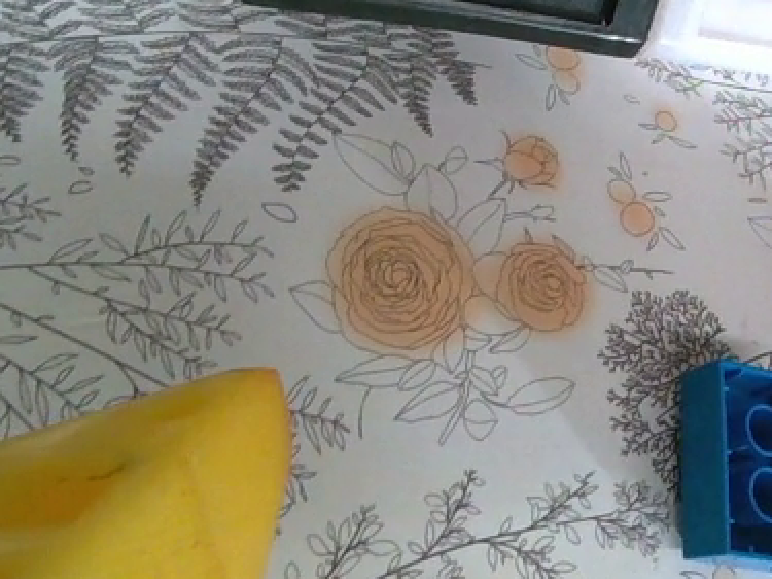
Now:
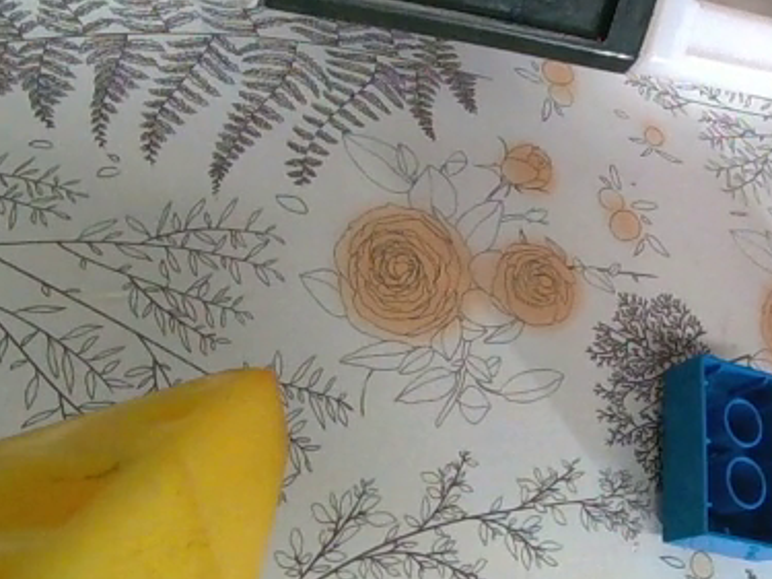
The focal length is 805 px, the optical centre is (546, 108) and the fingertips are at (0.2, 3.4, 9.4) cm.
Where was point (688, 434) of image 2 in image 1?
[708, 440]
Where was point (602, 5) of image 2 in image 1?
out of view
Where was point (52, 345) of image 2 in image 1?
[24, 378]
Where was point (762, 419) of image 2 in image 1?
out of view
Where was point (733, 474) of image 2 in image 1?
[757, 486]
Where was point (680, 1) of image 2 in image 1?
out of view
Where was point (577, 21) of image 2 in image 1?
[580, 5]
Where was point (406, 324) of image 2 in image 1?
[405, 336]
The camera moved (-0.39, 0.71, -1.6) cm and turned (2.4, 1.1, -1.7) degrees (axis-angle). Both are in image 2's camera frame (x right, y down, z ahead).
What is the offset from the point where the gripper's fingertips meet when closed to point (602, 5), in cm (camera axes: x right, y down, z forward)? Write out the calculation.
Match in image 1: out of view, so can't triangulate
Estimated depth ≈ 26.0 cm
Right of the camera = (x - centre x) * depth / focal length = (602 - 546) * 26.0 / 805 = 1.8 cm
Down from the camera = (y - centre y) * depth / focal length = (5 - 108) * 26.0 / 805 = -3.3 cm
From the fingertips = (right, down, depth) - fingertips = (1.8, -3.3, 26.0) - (0.2, 3.4, 9.4) = (1.6, -6.7, 16.6) cm
Between the fingers? no
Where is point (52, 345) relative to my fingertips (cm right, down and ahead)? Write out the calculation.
Match in image 1: (24, 378)
Lens distortion: small
With the camera's turn undone = (24, 378) rotated by (-2.4, -1.1, 1.7) degrees = (-15, 403)
Shift in x = -15 - 52 = -67 px
Pixels from centre = -15 - 546 = -561 px
Depth = (focal length * move right - pixels from centre * move ahead) / shift = (805 * (-0.39) - (-561) * (-1.6)) / (-67) = (-313.95 - 897.6) / (-67) = -1211.55 / (-67) = 18.1 cm
Right of the camera ≈ -11.3 cm
Down from the camera ≈ 5.4 cm
From the fingertips = (right, down, depth) - fingertips = (-11.3, 5.4, 18.1) - (0.2, 3.4, 9.4) = (-11.5, 2.0, 8.7) cm
Between the fingers? no
